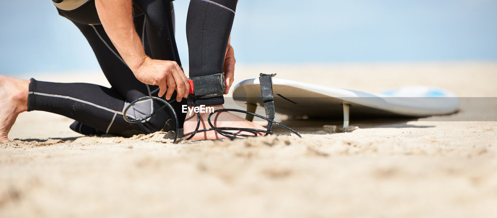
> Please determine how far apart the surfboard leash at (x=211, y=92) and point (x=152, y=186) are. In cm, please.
45.4 cm.
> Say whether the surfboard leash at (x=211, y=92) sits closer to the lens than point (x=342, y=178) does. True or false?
False.
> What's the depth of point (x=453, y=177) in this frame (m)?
0.535 m.
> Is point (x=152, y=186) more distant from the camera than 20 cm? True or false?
True.
